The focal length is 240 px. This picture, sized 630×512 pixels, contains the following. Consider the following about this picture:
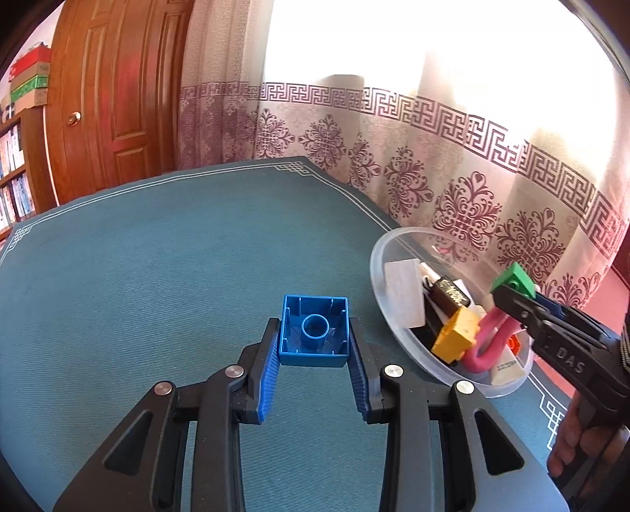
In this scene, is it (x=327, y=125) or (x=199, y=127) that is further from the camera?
(x=199, y=127)

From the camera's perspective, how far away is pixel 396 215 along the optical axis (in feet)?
1.24

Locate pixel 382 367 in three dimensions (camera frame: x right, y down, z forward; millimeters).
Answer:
(27, 39, 81)

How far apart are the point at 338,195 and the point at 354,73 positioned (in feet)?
0.93

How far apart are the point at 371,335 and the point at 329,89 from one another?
0.53 m

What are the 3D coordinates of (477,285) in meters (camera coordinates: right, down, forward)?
(0.232, 0.031, 0.281)

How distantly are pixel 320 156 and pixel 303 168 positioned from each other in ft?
0.27

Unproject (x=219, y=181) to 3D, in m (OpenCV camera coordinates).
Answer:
(-0.171, -0.153, 0.413)

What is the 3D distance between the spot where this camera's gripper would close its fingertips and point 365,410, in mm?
68

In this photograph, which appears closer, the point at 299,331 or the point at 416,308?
the point at 299,331

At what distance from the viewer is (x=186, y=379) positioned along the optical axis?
0.493 feet

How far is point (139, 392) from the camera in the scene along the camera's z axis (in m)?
0.13

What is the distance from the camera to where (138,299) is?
194mm

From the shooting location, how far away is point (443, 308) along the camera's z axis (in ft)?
0.61

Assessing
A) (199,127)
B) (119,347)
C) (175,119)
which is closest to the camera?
(119,347)

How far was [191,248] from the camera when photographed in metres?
0.26

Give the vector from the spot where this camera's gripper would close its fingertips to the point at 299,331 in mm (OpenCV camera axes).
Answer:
(-6, -1, -16)

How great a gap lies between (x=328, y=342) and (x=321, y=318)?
0.01m

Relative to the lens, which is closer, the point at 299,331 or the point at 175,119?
the point at 299,331

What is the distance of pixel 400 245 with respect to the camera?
272 millimetres

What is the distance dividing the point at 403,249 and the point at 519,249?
198 millimetres

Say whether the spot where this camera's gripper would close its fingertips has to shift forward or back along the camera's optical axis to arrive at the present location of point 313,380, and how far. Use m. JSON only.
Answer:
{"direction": "forward", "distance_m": 0.039}

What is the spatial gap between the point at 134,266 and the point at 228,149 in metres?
0.60

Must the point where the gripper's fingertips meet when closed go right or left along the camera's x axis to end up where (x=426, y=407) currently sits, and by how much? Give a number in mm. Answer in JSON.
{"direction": "right", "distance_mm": 35}

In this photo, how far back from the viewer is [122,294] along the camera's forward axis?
19.3 cm

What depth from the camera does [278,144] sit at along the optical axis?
0.55m

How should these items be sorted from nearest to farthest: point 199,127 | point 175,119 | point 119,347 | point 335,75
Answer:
point 119,347 → point 335,75 → point 199,127 → point 175,119
